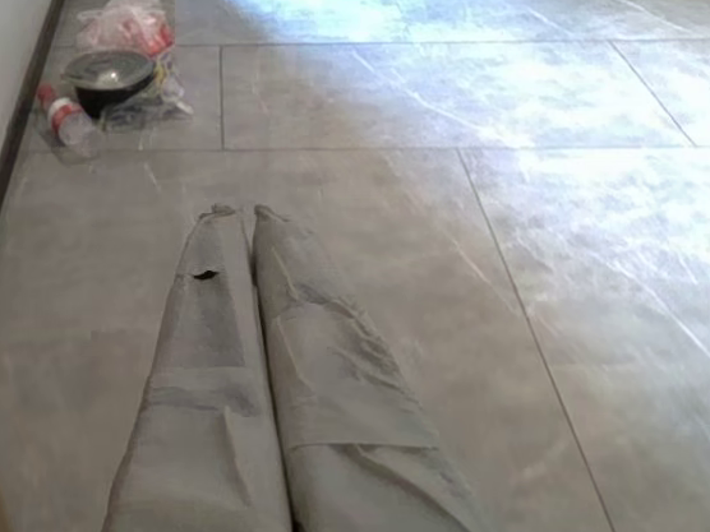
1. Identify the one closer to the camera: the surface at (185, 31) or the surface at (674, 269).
the surface at (674, 269)
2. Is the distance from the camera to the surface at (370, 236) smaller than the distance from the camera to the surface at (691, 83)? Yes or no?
yes
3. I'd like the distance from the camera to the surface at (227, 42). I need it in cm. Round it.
177cm
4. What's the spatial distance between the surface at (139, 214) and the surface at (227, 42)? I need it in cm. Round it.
63cm
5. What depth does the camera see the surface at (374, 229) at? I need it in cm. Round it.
132cm
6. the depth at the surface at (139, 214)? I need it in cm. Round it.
128cm
